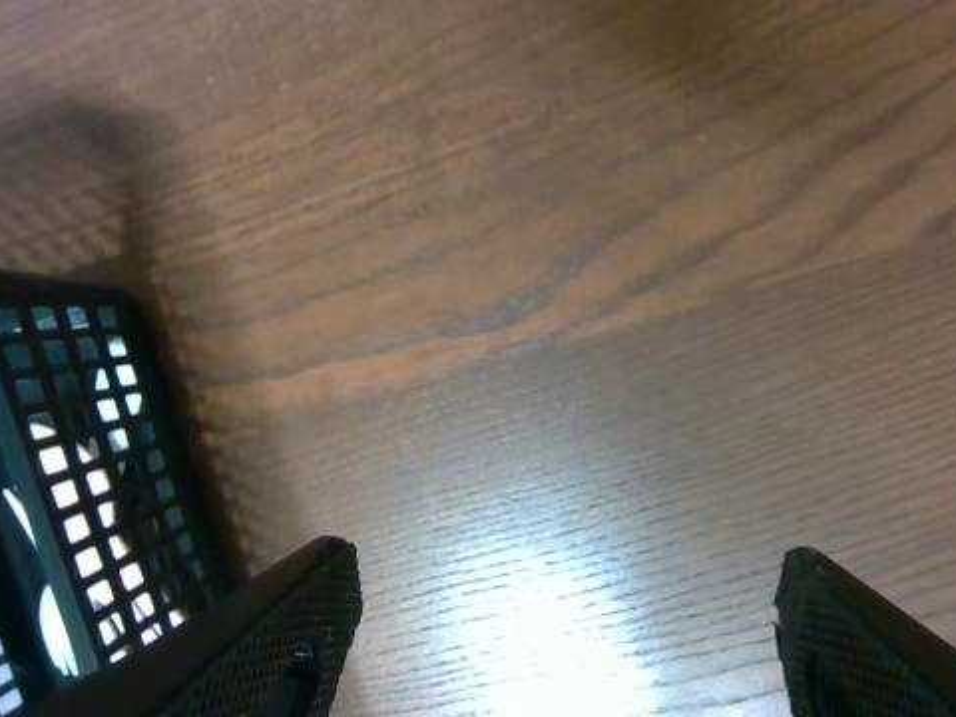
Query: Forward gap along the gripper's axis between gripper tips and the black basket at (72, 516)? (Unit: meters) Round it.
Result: 0.10
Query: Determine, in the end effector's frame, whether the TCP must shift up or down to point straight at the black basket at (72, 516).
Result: down
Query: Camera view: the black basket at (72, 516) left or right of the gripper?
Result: left
